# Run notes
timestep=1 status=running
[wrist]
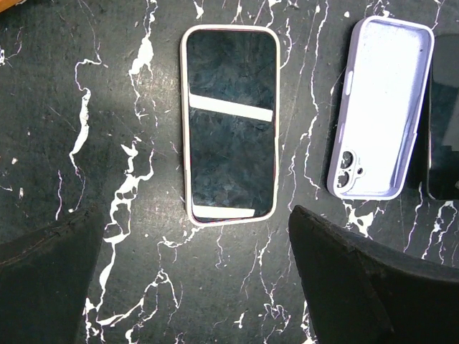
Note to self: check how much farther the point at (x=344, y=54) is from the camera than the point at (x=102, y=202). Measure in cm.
4 centimeters
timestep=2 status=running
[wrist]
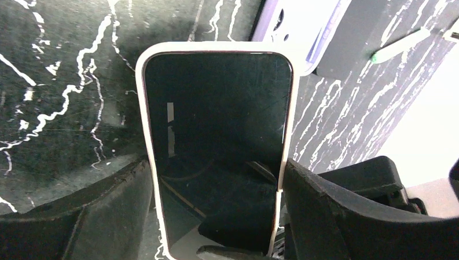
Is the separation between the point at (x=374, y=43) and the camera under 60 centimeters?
yes
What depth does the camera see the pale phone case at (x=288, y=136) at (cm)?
13 centimeters
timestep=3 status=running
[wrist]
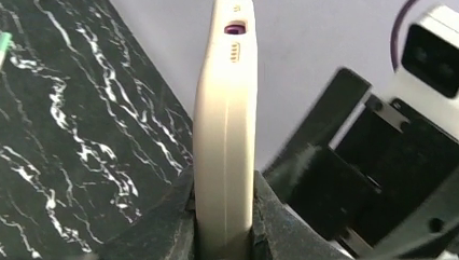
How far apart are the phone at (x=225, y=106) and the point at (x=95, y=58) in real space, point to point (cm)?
57 centimeters
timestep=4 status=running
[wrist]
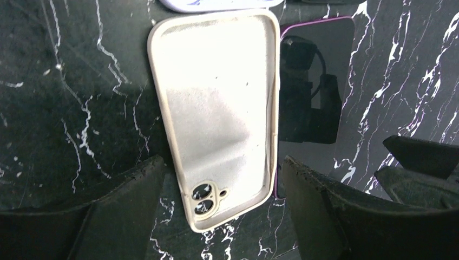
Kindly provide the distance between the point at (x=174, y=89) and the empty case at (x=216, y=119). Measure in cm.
4 centimeters
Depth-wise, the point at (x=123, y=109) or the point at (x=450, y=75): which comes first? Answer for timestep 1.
the point at (x=123, y=109)
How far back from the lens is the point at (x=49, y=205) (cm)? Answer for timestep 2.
7 centimeters
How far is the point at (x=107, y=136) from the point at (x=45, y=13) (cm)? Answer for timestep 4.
6 centimeters
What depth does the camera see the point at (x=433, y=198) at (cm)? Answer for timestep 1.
31 centimeters
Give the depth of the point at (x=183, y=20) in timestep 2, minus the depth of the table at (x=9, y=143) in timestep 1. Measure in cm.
-8 centimeters
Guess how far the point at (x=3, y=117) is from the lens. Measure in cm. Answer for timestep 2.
10 centimeters
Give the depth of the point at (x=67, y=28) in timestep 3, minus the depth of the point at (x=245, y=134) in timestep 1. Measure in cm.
36 centimeters
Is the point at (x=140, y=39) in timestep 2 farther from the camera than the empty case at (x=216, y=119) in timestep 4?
no
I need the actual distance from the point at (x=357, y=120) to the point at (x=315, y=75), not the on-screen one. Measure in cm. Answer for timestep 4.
9 centimeters
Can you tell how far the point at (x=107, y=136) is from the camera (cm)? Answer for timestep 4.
13 centimeters
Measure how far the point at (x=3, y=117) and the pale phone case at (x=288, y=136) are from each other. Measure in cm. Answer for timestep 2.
13 centimeters
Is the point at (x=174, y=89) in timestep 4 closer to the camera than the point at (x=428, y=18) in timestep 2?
yes
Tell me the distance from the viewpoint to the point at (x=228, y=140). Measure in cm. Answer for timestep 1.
24 centimeters
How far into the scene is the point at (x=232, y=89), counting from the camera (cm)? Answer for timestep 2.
11 centimeters
